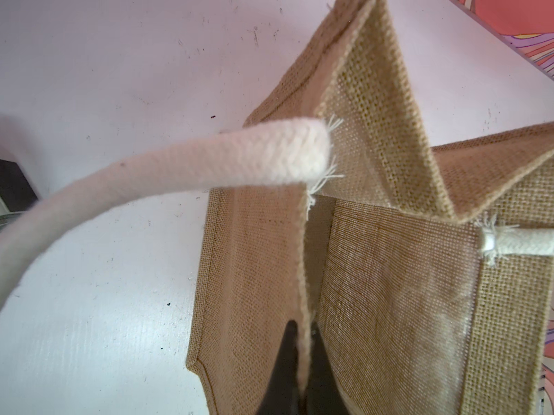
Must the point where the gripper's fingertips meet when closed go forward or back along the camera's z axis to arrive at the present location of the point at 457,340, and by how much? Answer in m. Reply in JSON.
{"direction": "forward", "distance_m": 0.039}

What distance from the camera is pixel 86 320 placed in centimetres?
24.0

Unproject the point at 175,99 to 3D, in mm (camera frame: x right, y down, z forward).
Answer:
(-107, -108, 256)

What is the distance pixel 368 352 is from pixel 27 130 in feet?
1.141

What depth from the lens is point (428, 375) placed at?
14.8cm

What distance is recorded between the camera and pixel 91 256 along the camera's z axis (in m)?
0.239

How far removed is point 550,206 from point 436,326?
0.090 metres

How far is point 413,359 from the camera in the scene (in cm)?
15.8

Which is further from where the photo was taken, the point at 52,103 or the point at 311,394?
the point at 52,103

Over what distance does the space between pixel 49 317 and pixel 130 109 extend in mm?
195

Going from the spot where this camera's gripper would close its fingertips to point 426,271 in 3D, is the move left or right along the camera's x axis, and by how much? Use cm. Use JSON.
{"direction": "right", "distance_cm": 9.6}

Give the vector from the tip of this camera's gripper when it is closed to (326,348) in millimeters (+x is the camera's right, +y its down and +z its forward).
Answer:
(40, 80, 130)

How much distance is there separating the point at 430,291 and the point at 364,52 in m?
0.149

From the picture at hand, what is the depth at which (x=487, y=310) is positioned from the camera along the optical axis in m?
0.126

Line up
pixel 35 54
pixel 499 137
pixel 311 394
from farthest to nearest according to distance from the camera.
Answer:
pixel 35 54 → pixel 499 137 → pixel 311 394

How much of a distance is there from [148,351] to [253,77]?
1.006 ft

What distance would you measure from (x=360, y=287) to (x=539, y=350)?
12.2cm

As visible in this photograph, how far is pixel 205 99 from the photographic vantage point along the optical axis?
0.871ft

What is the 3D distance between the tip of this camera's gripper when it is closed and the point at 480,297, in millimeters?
116

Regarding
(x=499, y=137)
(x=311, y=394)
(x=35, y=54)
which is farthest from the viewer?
(x=35, y=54)

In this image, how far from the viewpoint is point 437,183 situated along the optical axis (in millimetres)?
78

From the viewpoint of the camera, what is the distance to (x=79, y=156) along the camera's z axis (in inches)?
9.16

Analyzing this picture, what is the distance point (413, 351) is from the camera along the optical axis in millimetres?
158

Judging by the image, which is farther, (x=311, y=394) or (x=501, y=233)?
(x=501, y=233)

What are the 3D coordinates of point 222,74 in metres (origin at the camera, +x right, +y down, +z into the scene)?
(-0.061, -0.143, 0.270)

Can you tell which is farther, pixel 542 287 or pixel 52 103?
pixel 52 103

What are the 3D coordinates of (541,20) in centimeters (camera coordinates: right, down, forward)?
(55.4, -36.8, 42.9)
